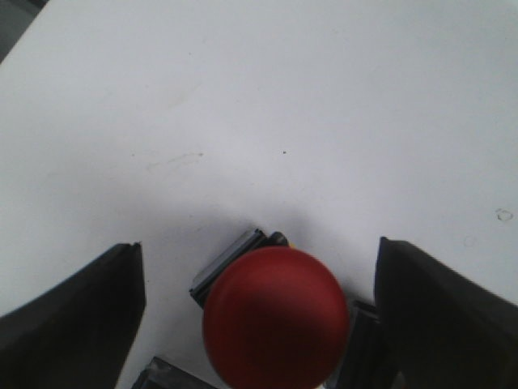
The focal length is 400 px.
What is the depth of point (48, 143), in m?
0.17
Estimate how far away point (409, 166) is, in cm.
19.5
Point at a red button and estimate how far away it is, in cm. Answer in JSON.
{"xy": [276, 318], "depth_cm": 10.2}
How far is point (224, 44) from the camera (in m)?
0.19
